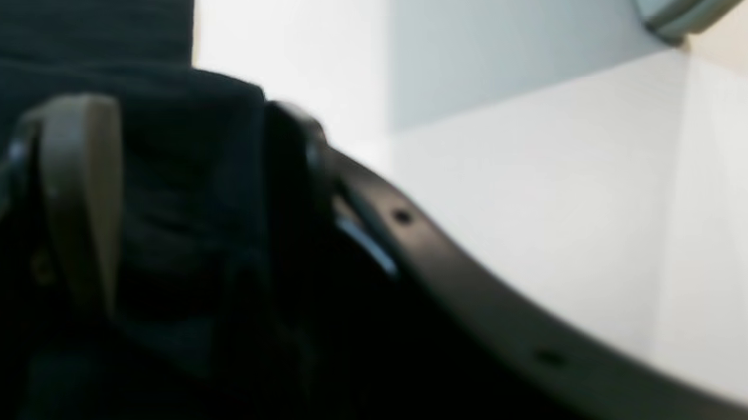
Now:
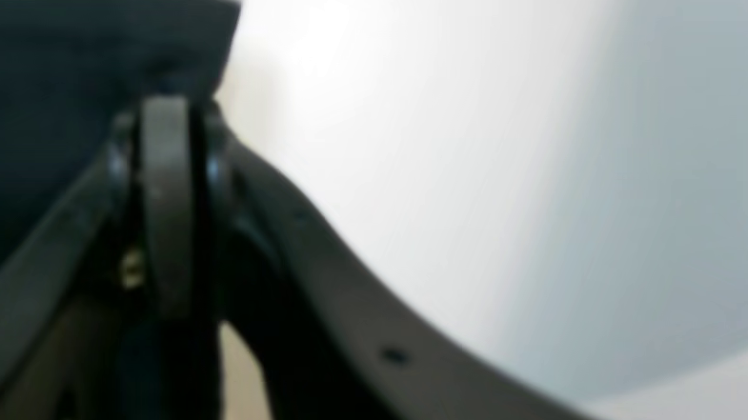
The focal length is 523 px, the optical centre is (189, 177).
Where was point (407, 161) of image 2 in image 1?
[300, 2]
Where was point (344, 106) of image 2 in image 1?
out of view
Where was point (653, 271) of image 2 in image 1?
[481, 48]
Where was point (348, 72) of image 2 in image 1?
out of view
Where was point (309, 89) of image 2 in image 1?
out of view
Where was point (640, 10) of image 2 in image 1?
out of view
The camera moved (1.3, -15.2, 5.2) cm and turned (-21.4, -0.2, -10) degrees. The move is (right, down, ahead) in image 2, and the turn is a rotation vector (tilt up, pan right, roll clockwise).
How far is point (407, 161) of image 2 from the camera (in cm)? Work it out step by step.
In image 1: (300, 2)
Lens distortion: small
With the camera's turn undone = (300, 2) rotated by (21.4, 0.2, 10) degrees = (382, -229)
Shift in y = -229 - 161 = -390 px
Pixels from centre = -229 - 177 = -406 px
Depth = (focal length × move down - pixels from centre × move ahead) / shift = (523 × (-15.2) - (-406) × 5.2) / (-390) = (-7949.6 - (-2111.2)) / (-390) = -5838.4 / (-390) = 15.0 cm
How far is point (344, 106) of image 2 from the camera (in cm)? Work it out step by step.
In image 1: out of view, so can't triangulate
Depth by eye ≈ 14.6 cm
